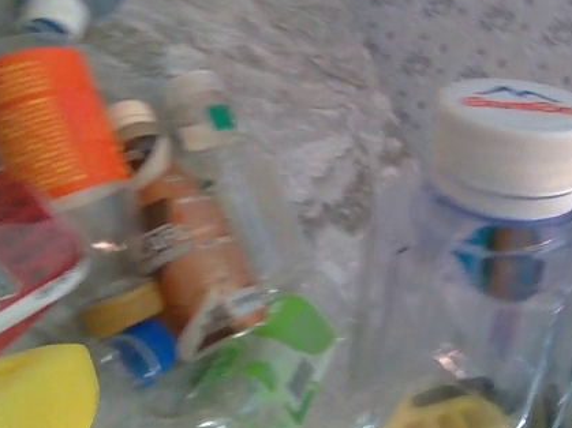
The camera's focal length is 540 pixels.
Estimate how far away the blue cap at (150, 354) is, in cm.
28.0
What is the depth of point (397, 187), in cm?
65.6
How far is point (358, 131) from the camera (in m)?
0.63
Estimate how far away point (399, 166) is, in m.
0.68
